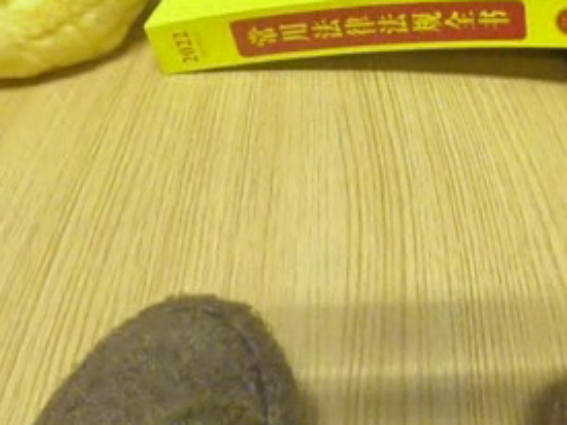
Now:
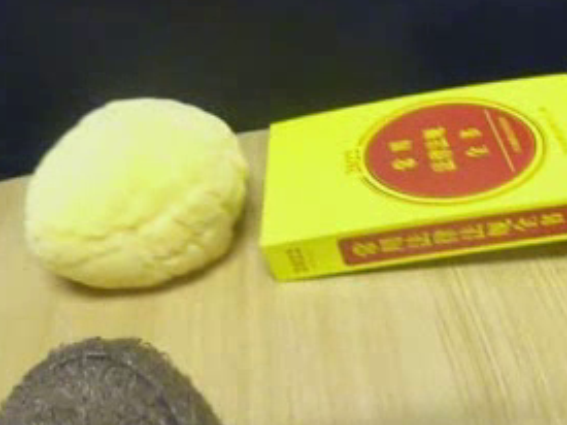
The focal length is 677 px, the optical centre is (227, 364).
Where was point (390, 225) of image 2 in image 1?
[293, 8]
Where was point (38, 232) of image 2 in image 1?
out of view
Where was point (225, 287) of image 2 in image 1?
[107, 81]
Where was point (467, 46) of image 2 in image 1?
out of view
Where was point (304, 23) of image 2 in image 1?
out of view
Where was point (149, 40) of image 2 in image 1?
out of view
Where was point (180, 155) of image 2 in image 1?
out of view
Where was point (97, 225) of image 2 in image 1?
out of view
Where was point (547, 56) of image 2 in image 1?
out of view
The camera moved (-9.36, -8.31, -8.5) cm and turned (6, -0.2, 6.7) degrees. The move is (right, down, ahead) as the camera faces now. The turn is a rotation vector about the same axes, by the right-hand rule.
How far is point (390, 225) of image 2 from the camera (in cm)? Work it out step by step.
In image 1: (293, 8)
Lens distortion: too large to triangulate
Depth ≈ 42.8 cm
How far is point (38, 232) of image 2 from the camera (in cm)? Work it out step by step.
In image 1: out of view, so can't triangulate
Depth ≈ 45.9 cm
